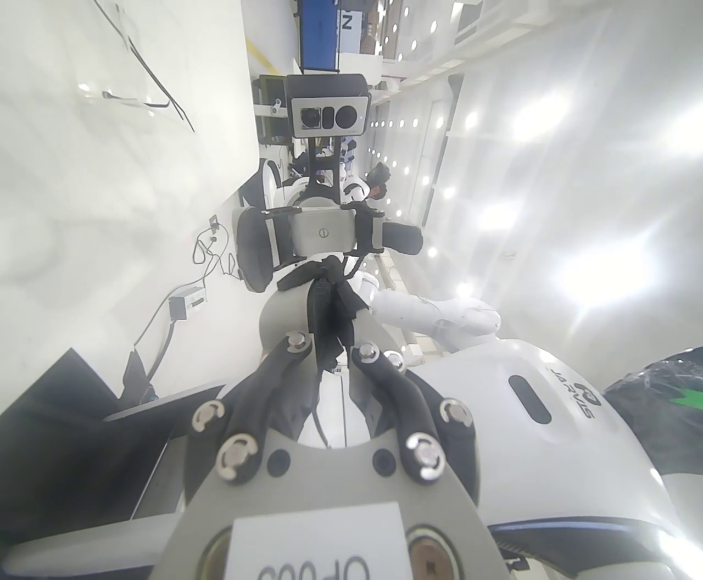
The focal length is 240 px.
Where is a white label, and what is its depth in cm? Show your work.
Position in the image: (360, 542)
Endpoints: (230, 541), (405, 541)
Size in the image = 405 - 230 = 175 px
Physical size ≈ 3.3 cm
Depth = focal length · physical size / size in the image = 240 · 3.3 / 175 = 4.5 cm
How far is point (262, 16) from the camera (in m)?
2.803
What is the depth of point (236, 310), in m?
2.230
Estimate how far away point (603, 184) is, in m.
3.135
